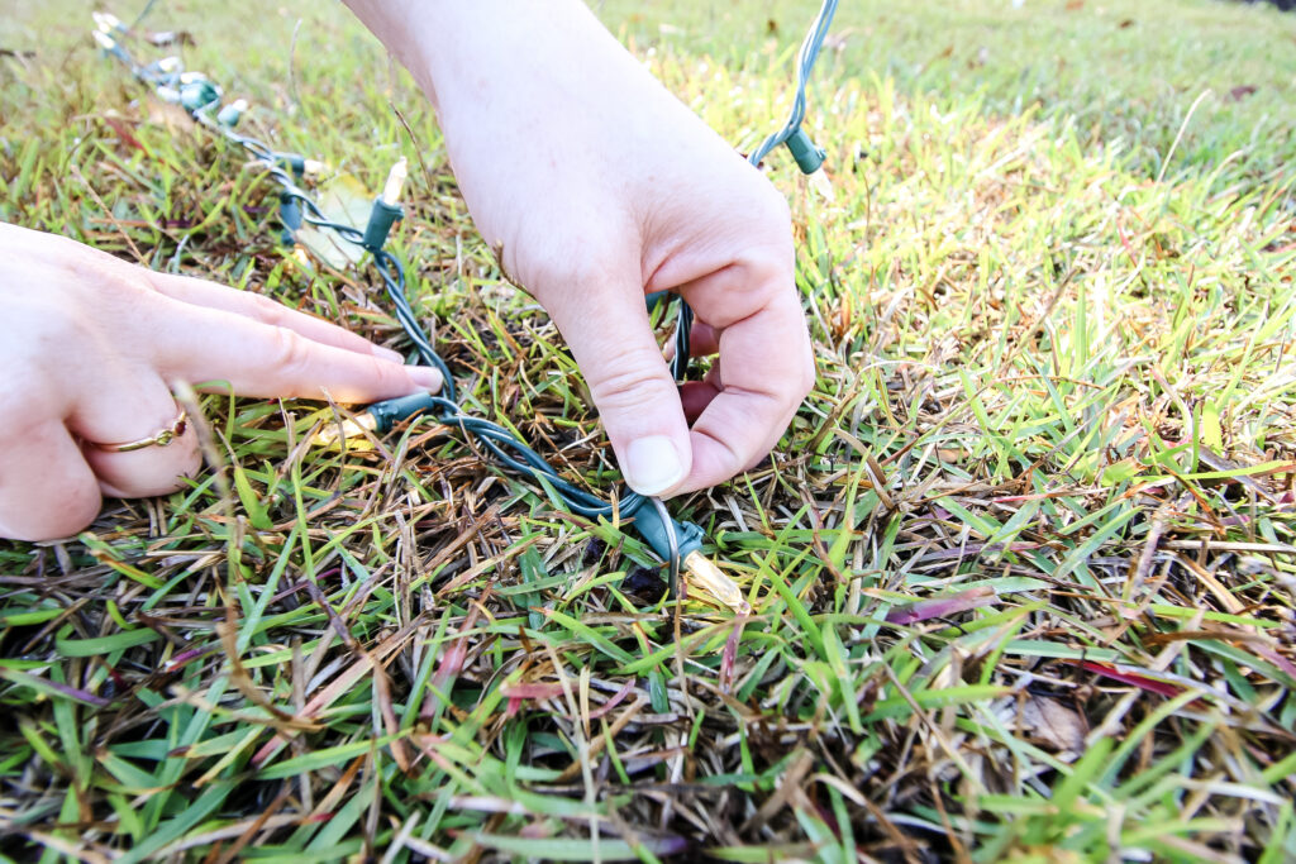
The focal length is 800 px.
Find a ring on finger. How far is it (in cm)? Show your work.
Position in the image: (153, 438)
Endpoints: (99, 448), (187, 424)
Apparent span = √((187 − 99)² + (448 − 424)²) = 91 px
Actual span ≈ 1.8 cm
Distance = focal length × actual span ÷ apparent span = 800 × 1.8 ÷ 91 = 15.8 cm
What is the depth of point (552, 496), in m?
0.16
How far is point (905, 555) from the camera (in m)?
0.15
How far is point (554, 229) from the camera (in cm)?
14.2
